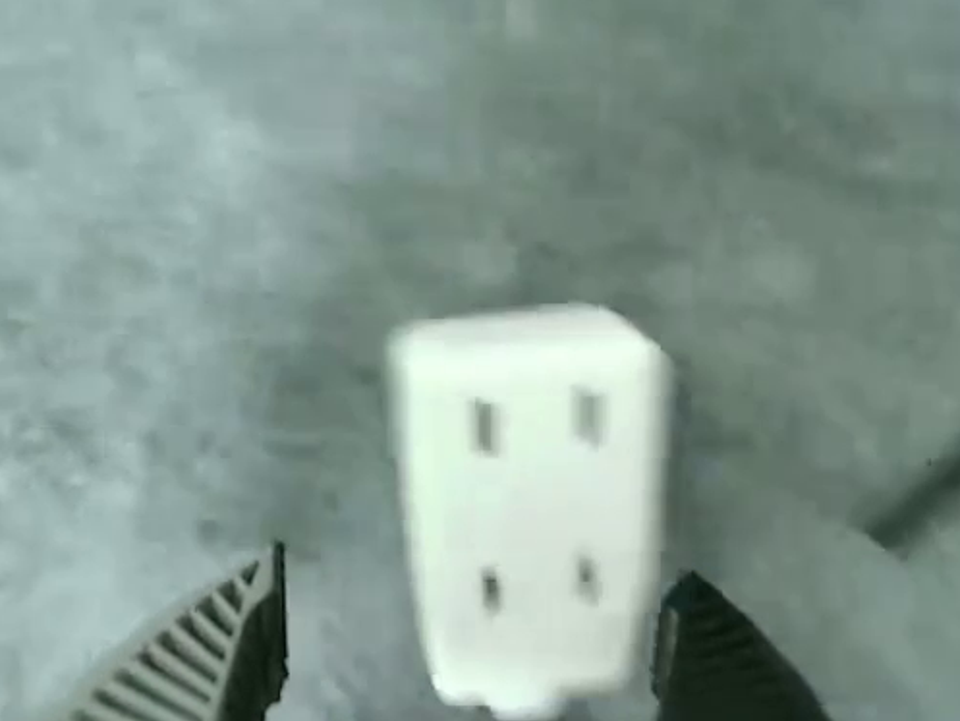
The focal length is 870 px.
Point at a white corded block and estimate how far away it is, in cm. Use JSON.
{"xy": [530, 412], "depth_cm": 9.3}
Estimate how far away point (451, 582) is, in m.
0.100
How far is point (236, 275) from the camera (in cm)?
10.4
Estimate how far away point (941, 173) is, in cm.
10.3
